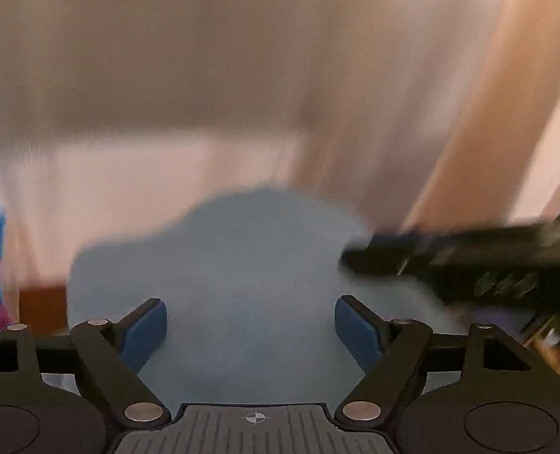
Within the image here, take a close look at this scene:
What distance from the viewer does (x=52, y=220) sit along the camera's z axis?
1.050 feet

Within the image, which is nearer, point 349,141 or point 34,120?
point 34,120

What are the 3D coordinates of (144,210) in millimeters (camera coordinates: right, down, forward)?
(-143, -17, 377)

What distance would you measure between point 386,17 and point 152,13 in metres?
0.249

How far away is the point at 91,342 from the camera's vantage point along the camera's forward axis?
3.28 inches

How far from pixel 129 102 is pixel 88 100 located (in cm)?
3.8

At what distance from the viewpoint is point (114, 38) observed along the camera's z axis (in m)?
0.252

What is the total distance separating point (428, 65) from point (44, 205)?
1.573 feet

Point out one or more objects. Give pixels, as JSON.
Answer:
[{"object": "brown wooden strip", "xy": [39, 306]}, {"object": "light blue soft fleece garment", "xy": [238, 266]}]

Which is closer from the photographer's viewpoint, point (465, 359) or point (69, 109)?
point (465, 359)

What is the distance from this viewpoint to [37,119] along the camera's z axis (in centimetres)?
25.7

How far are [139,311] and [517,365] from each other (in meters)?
0.113

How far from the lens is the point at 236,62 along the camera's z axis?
321 millimetres

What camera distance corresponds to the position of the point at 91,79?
0.264 meters

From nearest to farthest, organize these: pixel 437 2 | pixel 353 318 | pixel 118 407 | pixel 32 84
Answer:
1. pixel 118 407
2. pixel 353 318
3. pixel 32 84
4. pixel 437 2

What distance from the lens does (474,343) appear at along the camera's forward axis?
0.276ft

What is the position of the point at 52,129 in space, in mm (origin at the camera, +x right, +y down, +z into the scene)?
(-194, -84, 270)

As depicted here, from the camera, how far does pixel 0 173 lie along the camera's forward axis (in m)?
0.262
